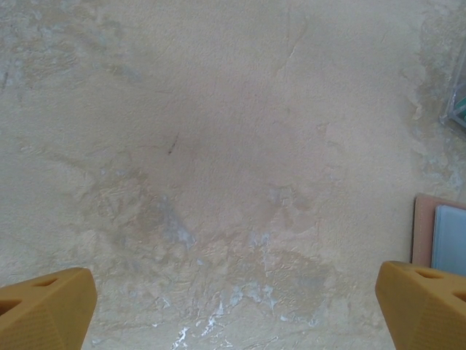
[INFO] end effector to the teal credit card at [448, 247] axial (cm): 9.1
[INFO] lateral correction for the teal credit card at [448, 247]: right
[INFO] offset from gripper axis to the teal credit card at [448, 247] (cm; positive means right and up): 15.7, -6.6
